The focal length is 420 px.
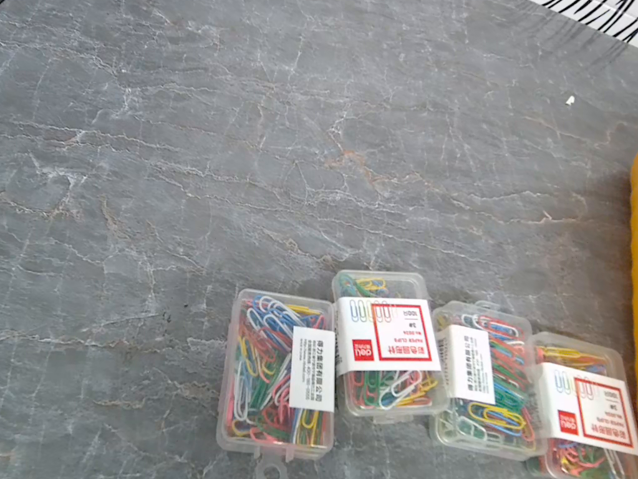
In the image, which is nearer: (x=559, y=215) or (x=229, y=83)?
(x=229, y=83)

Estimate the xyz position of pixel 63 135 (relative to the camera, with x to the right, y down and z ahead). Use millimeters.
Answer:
(-155, -59, 243)

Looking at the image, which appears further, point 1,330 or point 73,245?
point 73,245

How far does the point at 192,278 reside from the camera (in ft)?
0.734

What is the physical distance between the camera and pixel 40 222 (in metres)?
0.214

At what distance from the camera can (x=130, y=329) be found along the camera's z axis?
20.2cm

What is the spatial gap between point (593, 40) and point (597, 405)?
14.91 inches

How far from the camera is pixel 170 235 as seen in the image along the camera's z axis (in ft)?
0.760

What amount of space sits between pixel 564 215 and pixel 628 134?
13.4cm

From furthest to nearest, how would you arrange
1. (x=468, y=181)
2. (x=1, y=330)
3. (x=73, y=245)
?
(x=468, y=181)
(x=73, y=245)
(x=1, y=330)

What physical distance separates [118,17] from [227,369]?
0.257 metres

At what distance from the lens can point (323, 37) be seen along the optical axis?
1.150 ft

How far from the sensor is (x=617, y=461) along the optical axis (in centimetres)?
21.5

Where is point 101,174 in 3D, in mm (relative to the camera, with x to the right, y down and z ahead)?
(-129, -35, 237)

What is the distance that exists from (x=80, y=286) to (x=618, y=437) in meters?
0.282

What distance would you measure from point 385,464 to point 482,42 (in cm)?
35.7

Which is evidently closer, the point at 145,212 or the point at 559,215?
the point at 145,212

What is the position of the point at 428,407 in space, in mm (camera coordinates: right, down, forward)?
(52, 76, 204)

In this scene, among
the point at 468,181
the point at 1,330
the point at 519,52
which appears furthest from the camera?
the point at 519,52

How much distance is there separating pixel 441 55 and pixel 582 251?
0.189 m

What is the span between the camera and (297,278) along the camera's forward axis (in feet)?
0.794

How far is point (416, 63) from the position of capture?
0.367m

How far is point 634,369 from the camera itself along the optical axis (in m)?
0.276
